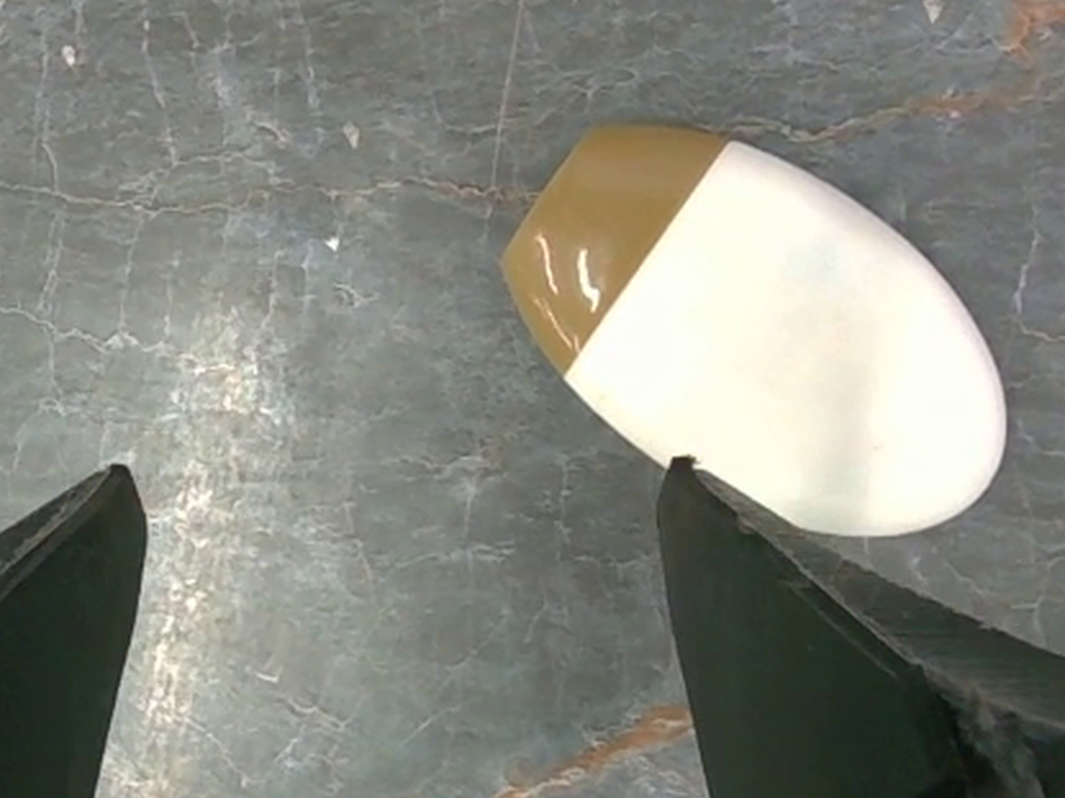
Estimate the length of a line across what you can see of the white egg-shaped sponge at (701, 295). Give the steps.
Real size ≈ 9.9 cm
Endpoints: (545, 191), (987, 486)
Apparent size = √((987 - 545)² + (486 - 191)²) = 531 px
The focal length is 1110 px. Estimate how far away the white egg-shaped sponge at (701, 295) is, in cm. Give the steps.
Distance = focal length · real size / apparent size = 1110 · 9.9 / 531 = 20.7 cm
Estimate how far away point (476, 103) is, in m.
0.24
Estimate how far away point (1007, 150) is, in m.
0.22
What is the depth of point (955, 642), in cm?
8.7
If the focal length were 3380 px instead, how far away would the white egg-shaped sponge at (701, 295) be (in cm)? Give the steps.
Distance = focal length · real size / apparent size = 3380 · 9.9 / 531 = 63.0 cm
